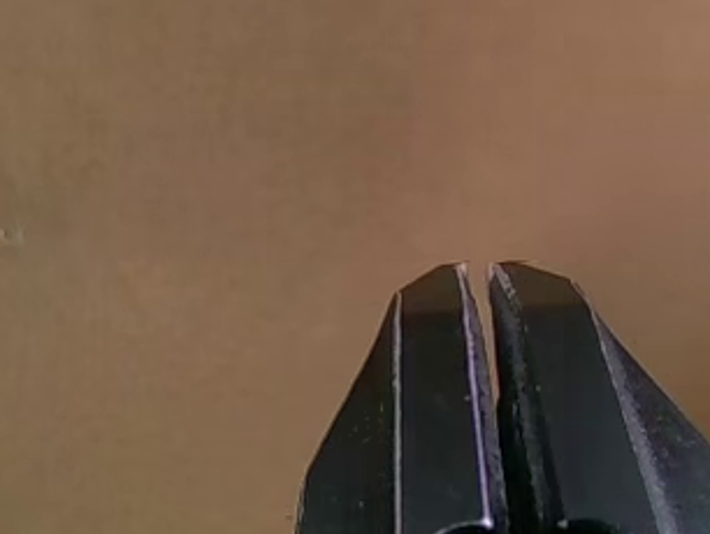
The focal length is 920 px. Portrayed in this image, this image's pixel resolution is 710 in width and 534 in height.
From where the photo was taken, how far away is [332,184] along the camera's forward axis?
12.3 cm

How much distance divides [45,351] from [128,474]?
0.085 feet

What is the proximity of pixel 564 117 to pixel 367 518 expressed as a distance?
70 millimetres

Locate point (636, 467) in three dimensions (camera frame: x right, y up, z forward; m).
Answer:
(0.020, -0.014, 0.065)

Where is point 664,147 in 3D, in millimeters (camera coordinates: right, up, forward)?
(42, 16, 121)

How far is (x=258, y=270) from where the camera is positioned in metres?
0.129

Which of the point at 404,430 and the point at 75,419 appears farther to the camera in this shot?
the point at 75,419

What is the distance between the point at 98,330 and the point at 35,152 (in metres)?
0.028

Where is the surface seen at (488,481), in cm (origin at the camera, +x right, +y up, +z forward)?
(1.0, -1.5, 6.6)

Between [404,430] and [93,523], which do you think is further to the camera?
[93,523]

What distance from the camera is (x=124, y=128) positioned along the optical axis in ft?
0.387

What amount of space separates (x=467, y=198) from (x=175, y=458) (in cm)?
6.2

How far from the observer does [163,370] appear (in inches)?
5.41

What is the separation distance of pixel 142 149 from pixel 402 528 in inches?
2.84

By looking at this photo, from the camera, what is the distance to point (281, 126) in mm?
119

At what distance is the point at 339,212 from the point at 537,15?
37 millimetres

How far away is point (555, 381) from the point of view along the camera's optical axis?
7.2 centimetres

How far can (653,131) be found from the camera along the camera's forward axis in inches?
4.70

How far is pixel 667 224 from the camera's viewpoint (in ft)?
0.415

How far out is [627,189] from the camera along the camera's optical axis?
12.3 cm

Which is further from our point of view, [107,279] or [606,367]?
[107,279]
